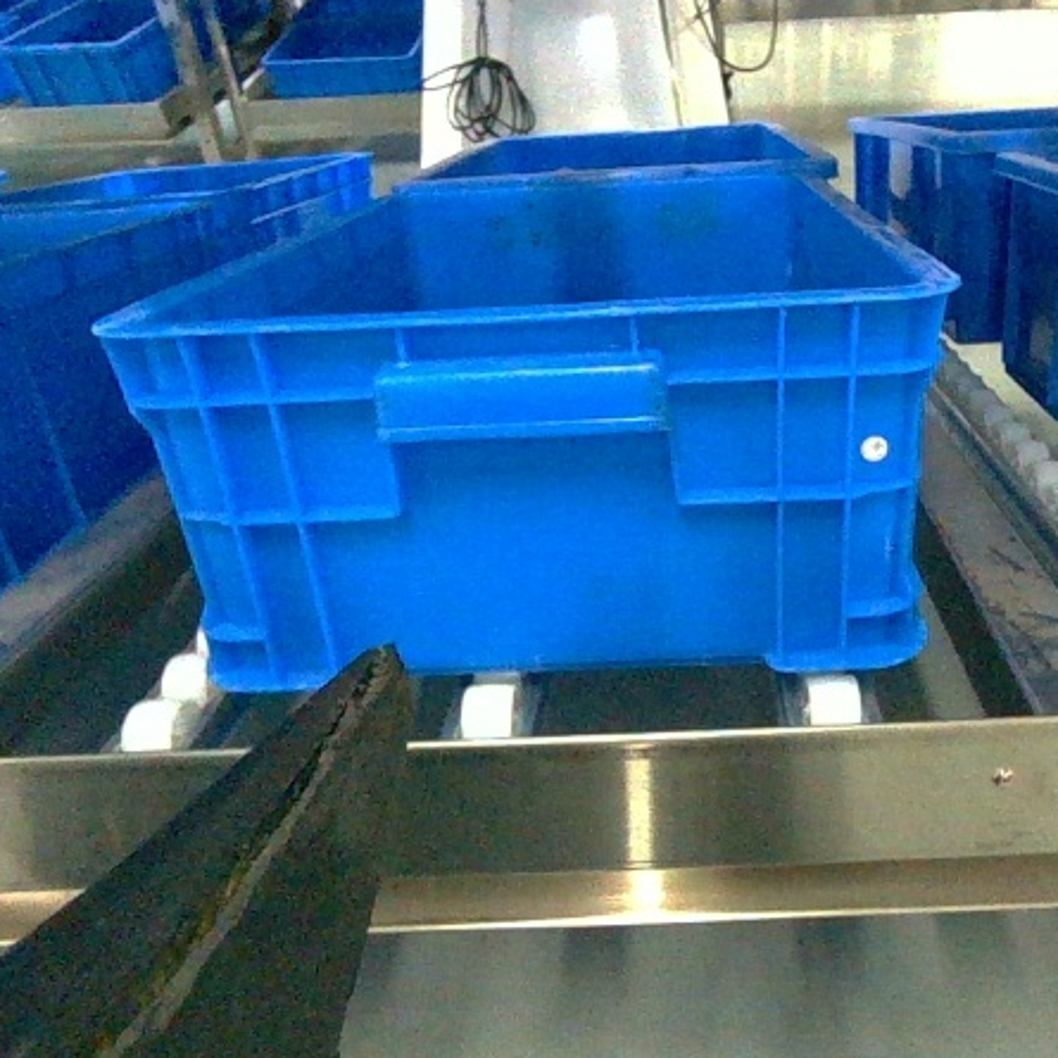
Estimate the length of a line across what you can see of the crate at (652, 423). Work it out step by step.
Physical size ≈ 29.3 cm
Endpoints: (157, 442), (920, 414)
Size in the image = √((920 - 157)² + (442 - 414)²) = 764 px
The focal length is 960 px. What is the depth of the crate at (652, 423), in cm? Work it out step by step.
Depth = focal length · physical size / size in the image = 960 · 29.3 / 764 = 36.8 cm
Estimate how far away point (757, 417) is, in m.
0.355
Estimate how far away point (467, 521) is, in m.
0.376
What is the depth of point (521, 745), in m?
0.345
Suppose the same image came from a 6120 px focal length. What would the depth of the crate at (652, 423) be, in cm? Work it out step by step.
Depth = focal length · physical size / size in the image = 6120 · 29.3 / 764 = 234.7 cm
